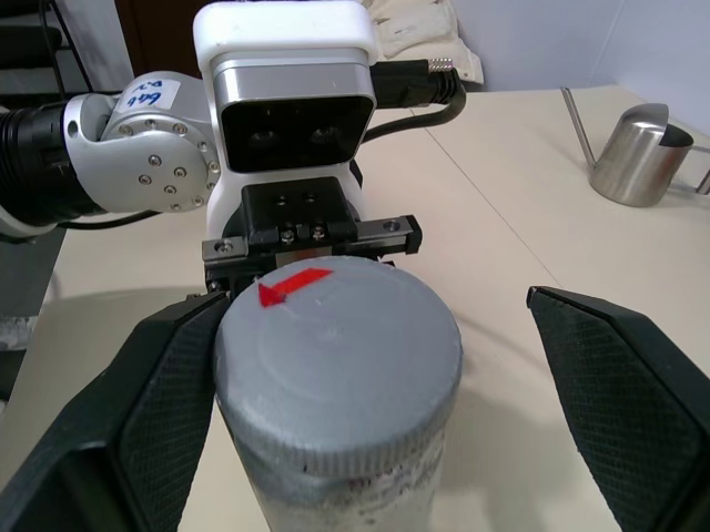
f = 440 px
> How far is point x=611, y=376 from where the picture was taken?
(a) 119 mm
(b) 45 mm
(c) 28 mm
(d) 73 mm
d
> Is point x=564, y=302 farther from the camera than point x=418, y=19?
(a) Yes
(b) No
b
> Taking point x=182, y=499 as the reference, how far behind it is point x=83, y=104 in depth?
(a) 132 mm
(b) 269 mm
a
